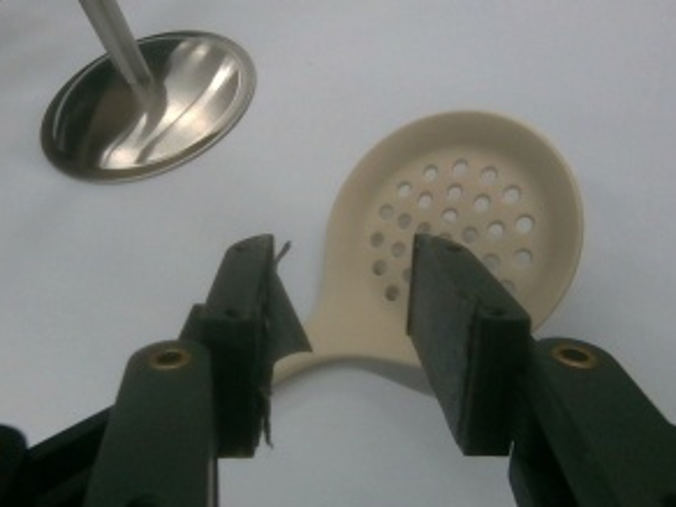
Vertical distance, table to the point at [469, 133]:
0.047 meters
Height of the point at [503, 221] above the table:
0.039 meters
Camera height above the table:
0.201 meters
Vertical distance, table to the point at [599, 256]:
0.000 meters
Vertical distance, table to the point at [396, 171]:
0.031 meters
